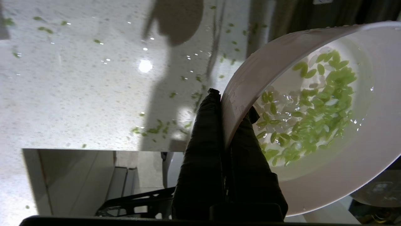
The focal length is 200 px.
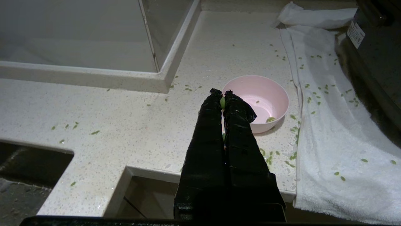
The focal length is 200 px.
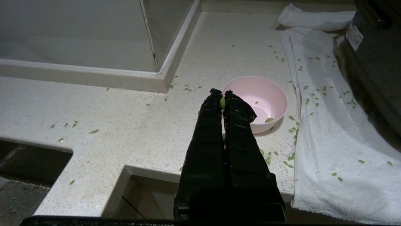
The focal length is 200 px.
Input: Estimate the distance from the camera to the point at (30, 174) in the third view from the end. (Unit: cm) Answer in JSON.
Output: {"answer_cm": 37.1}
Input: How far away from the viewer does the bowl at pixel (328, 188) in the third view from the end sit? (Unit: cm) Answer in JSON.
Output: {"answer_cm": 17.6}
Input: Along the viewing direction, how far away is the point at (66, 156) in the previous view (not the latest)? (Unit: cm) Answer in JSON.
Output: {"answer_cm": 38.7}
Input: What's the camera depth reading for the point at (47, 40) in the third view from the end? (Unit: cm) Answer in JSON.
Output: {"answer_cm": 28.0}
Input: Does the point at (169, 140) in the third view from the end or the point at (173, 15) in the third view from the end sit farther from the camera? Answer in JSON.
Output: {"answer": "point at (169, 140) in the third view from the end"}
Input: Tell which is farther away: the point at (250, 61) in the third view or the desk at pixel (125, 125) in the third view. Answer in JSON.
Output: {"answer": "point at (250, 61) in the third view"}
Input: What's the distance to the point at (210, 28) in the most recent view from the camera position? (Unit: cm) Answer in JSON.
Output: {"answer_cm": 64.2}
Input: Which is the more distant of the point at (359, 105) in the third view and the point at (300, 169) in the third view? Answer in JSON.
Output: {"answer": "point at (359, 105) in the third view"}
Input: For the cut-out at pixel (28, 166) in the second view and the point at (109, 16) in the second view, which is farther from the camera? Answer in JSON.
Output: {"answer": "cut-out at pixel (28, 166) in the second view"}
